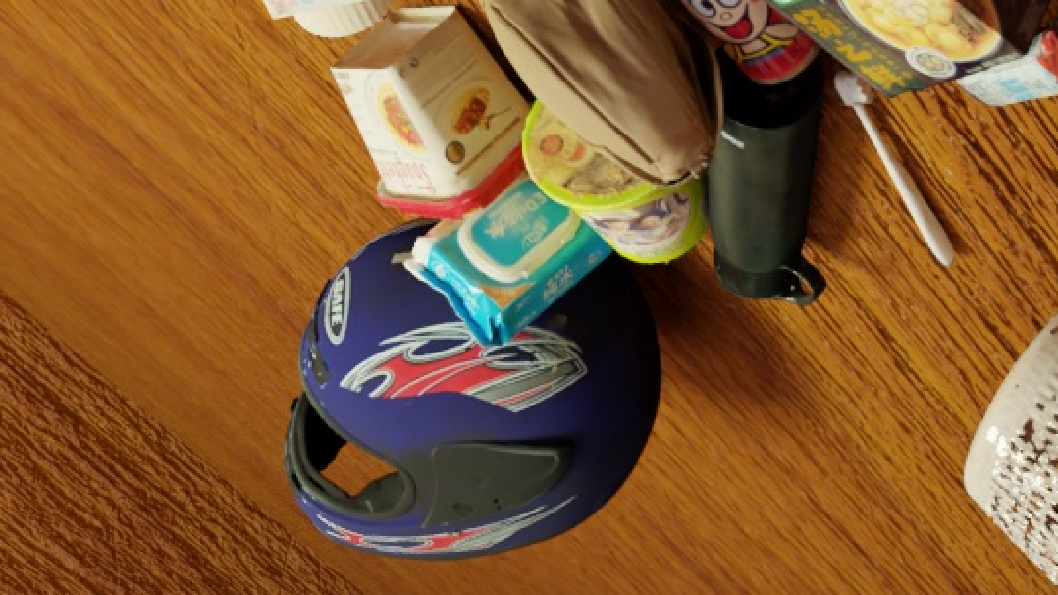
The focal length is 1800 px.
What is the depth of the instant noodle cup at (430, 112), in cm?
127.0
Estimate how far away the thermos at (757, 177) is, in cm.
112.6
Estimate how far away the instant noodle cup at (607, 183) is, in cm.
118.6
